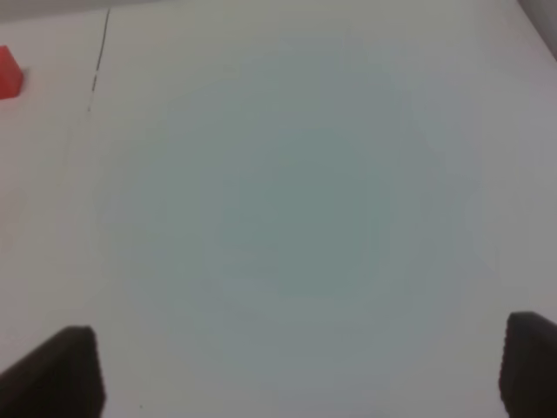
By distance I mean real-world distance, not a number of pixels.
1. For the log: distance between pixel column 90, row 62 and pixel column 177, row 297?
32.9 centimeters
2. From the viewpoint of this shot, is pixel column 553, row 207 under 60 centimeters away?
Yes
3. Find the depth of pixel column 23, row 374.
9.3 centimeters
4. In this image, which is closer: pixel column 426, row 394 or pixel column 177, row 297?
Pixel column 426, row 394
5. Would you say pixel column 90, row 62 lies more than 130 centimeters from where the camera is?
No
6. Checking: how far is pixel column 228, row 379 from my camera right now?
34.4 centimeters
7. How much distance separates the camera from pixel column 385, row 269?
38.4 centimeters
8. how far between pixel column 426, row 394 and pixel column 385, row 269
9.2 centimeters
